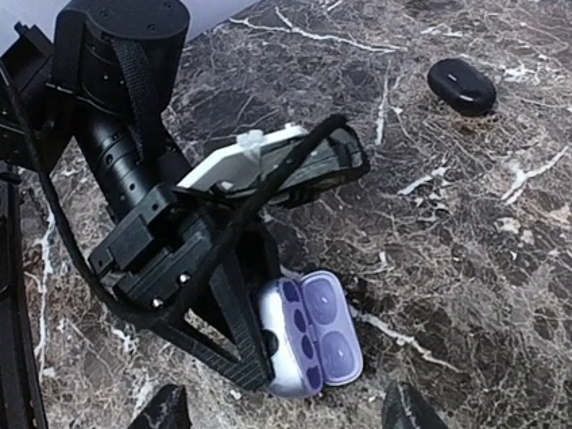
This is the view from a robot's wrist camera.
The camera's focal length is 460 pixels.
**Question:** How far is pixel (x=525, y=69) from where the picture was taken?
**Answer:** approx. 34.6 cm

**Question:** Which sits further from the lens, pixel (x=439, y=373) or pixel (x=273, y=225)?
**Answer:** pixel (x=273, y=225)

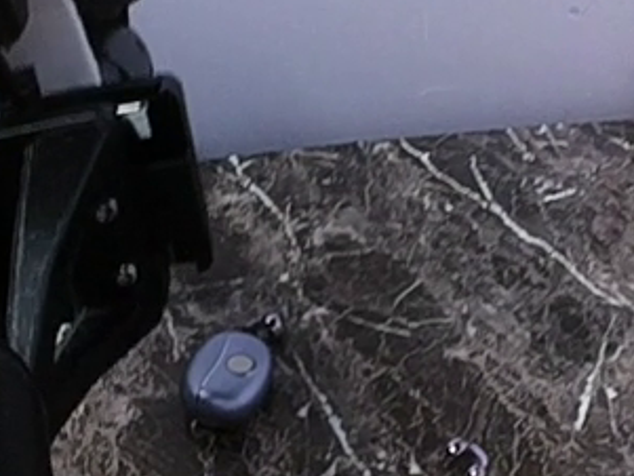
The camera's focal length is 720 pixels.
**Question:** How far is pixel (x=137, y=378) from where the picture was taken?
**Answer:** approx. 41.5 cm

**Question:** Which sits further from the lens, pixel (x=279, y=85) or pixel (x=422, y=428)?
**Answer:** pixel (x=279, y=85)

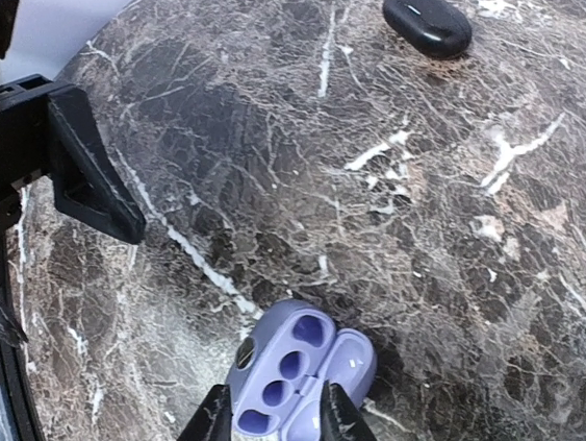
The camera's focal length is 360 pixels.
**Question:** How far is pixel (x=206, y=407) from where the picture was taken?
**Answer:** approx. 7.7 cm

**Question:** Which sits further from the lens, pixel (x=44, y=400) or pixel (x=553, y=10)?
**Answer:** pixel (x=44, y=400)

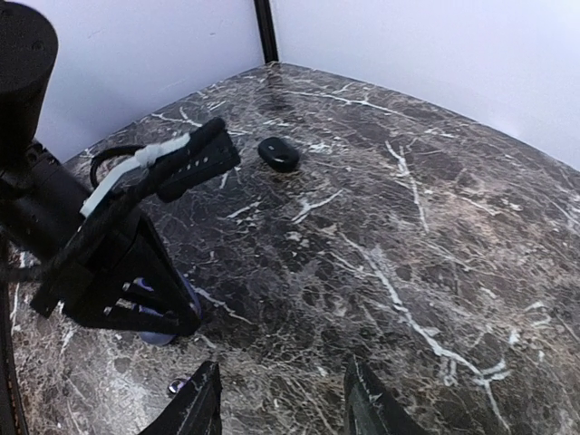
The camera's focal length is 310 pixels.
**Question:** How far is pixel (x=500, y=276) from where the picture was taken?
**Answer:** approx. 23.1 cm

**Question:** Which sits further from the lens, pixel (x=446, y=368) or pixel (x=188, y=359)?
**Answer:** pixel (x=188, y=359)

